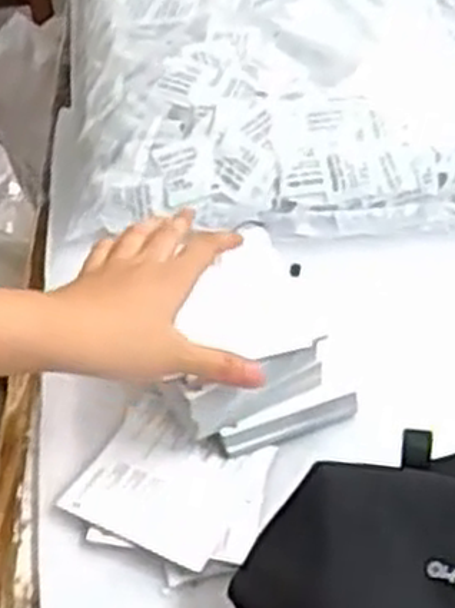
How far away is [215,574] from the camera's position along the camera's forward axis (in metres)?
0.578

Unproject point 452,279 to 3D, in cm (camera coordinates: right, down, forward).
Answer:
(16.2, -1.8, 75.0)

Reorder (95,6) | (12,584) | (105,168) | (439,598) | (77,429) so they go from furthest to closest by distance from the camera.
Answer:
(95,6) > (105,168) > (77,429) > (12,584) > (439,598)

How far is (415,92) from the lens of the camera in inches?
30.93

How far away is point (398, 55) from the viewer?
32.29 inches

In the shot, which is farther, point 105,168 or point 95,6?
point 95,6

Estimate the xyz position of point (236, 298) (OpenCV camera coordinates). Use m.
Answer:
(0.006, -0.004, 0.666)

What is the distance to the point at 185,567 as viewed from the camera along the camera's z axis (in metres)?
0.580

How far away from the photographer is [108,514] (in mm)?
605

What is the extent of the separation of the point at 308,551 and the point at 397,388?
194 mm

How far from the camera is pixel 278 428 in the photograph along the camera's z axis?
647 mm

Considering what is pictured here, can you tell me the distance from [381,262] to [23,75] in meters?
0.886

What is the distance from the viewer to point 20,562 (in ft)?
1.937

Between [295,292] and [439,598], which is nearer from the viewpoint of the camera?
[439,598]

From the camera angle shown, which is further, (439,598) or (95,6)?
(95,6)

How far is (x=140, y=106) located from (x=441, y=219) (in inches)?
9.46

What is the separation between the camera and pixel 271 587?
1.710 ft

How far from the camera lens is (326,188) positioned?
75.6 cm

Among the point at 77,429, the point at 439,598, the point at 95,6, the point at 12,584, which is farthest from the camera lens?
the point at 95,6

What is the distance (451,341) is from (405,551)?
0.234 metres

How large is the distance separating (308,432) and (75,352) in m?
0.186

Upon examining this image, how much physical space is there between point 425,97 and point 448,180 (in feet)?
0.217

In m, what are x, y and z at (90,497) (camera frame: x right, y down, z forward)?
(-0.078, 0.110, 0.613)
